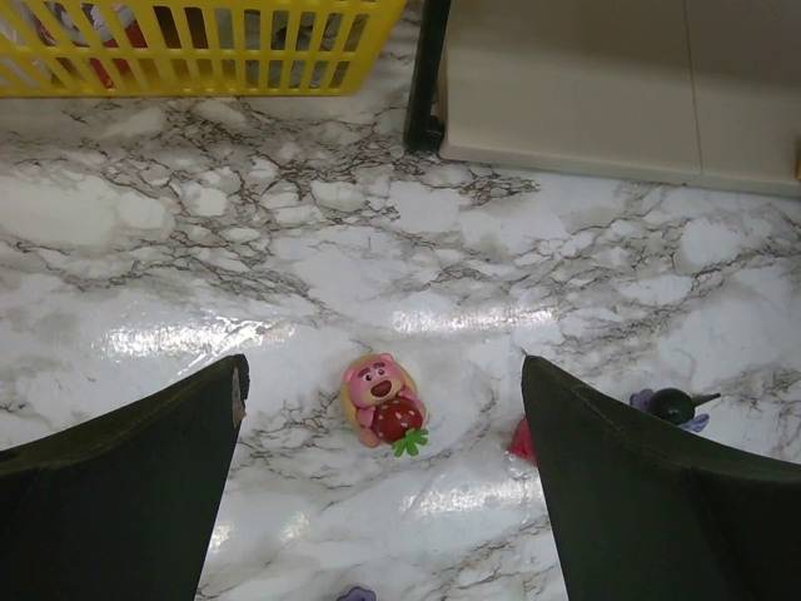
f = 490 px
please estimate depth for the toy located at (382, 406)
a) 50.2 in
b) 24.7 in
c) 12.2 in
c

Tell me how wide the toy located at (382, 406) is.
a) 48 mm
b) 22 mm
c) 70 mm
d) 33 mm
a

